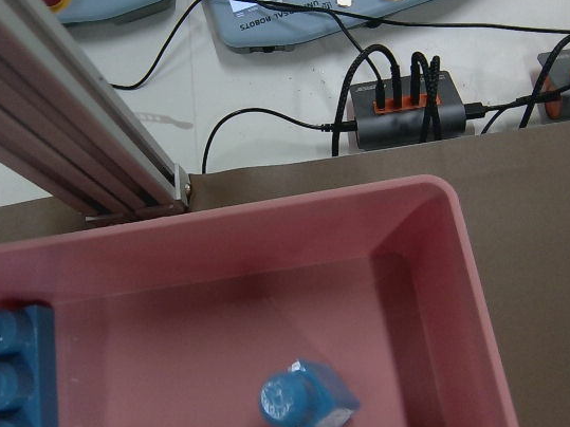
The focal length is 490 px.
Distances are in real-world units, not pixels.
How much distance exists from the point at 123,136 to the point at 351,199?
0.118 m

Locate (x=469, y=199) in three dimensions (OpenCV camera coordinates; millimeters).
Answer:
(121, -9, 321)

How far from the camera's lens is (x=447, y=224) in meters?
0.224

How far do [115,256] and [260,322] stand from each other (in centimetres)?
10.0

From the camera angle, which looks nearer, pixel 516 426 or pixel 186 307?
pixel 516 426

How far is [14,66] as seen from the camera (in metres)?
0.181

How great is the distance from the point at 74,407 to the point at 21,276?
94 mm

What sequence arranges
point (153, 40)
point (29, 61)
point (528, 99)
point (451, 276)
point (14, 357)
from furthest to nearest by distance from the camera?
point (153, 40), point (528, 99), point (14, 357), point (451, 276), point (29, 61)

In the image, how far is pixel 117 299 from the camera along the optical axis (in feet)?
1.076

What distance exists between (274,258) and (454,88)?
0.255 metres

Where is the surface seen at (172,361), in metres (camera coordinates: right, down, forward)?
(-0.071, 0.094, 0.309)

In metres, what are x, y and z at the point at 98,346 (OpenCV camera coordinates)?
(-0.121, 0.086, 0.319)

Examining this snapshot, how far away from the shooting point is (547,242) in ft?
1.001

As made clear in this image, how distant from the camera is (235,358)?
305 mm

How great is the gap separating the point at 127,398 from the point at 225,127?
273 mm

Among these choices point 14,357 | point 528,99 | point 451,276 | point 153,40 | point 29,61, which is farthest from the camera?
point 153,40

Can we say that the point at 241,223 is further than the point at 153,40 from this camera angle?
No

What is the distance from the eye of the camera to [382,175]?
0.334 meters

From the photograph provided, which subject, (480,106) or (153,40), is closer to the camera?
(480,106)

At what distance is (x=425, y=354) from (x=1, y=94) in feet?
0.839

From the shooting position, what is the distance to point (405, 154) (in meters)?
0.337

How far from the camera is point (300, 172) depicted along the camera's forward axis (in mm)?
341

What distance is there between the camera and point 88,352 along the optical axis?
1.045 ft
